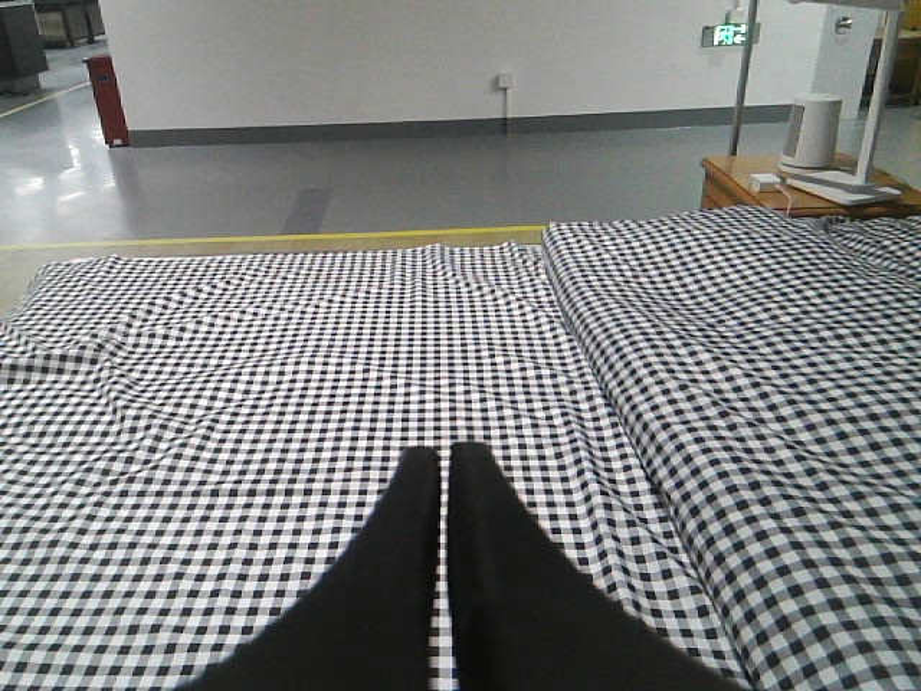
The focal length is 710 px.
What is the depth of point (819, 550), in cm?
59.8
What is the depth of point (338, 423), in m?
0.93
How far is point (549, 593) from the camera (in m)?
0.07
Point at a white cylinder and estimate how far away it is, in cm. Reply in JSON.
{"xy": [810, 144], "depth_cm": 183.1}
